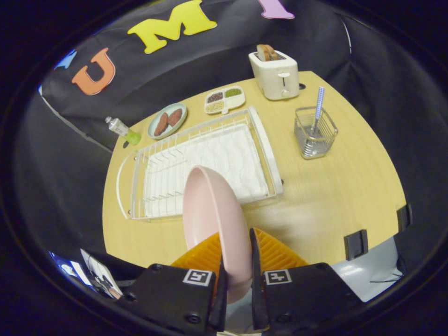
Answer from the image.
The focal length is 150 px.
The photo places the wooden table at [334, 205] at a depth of 9.7 inches.
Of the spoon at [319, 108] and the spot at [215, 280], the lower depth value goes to the spot at [215, 280].
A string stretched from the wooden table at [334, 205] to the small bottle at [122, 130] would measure 30.3 inches.
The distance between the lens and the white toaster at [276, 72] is 12.8 inches.
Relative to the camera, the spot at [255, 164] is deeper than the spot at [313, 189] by 2.8 inches.
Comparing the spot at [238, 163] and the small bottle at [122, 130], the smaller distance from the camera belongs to the spot at [238, 163].
